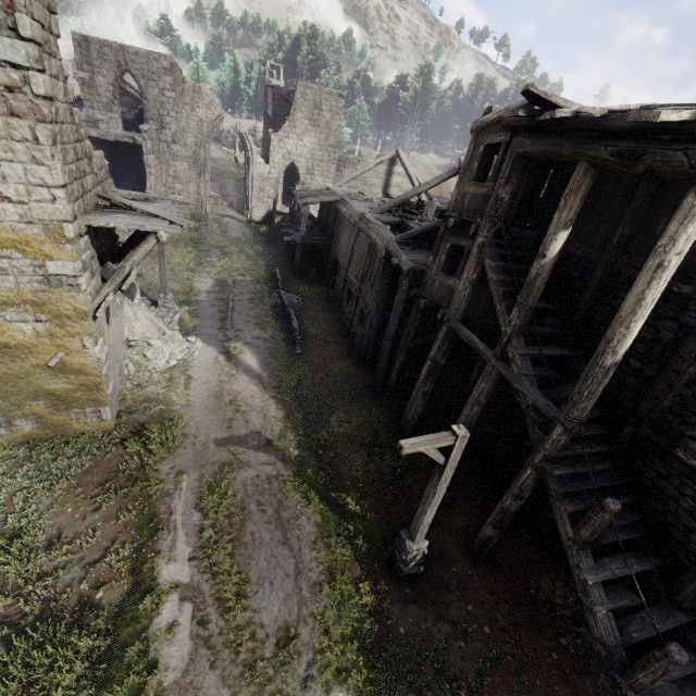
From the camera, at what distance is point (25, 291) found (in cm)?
852

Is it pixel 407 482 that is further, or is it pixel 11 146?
pixel 407 482

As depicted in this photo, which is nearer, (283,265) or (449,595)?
(449,595)

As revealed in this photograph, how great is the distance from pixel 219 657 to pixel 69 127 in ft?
40.7

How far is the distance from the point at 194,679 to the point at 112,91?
33.3 meters

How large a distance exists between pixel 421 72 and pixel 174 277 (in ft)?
192

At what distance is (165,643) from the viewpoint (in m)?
7.00

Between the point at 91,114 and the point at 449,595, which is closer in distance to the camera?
the point at 449,595

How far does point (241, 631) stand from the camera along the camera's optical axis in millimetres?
7445

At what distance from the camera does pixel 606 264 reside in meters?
8.66

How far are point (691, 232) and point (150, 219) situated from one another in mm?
12330

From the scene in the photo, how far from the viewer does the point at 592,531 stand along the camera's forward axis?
22.3ft

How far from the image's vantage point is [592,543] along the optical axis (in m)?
7.11

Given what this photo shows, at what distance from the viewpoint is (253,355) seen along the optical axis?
15.7 meters

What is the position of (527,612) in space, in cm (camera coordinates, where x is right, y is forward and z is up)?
(452, 873, -665)

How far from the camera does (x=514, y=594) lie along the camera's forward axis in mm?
9094

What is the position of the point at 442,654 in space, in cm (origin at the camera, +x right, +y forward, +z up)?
(211, 782, -688)

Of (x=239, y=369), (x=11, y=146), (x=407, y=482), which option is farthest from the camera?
(x=239, y=369)

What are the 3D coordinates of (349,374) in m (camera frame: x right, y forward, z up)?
(0.07, 15.75, -1.21)

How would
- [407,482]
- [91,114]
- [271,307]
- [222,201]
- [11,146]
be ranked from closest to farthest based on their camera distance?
[11,146]
[407,482]
[271,307]
[91,114]
[222,201]

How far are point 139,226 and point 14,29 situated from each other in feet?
12.9

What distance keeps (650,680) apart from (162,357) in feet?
52.9

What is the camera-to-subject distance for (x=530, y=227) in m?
10.5
